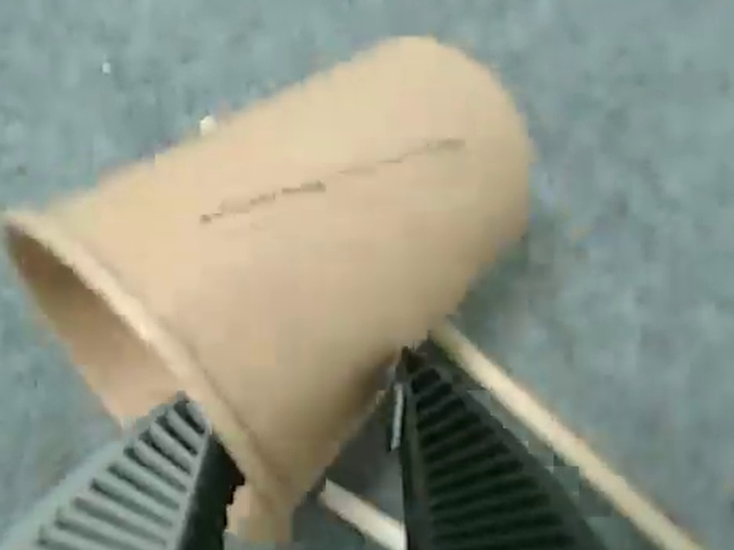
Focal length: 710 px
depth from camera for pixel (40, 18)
Maybe 226 mm.
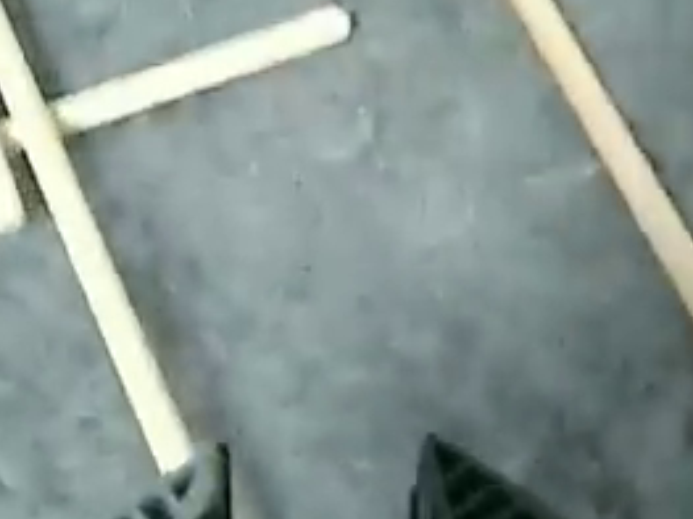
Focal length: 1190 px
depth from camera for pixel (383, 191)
Maybe 183 mm.
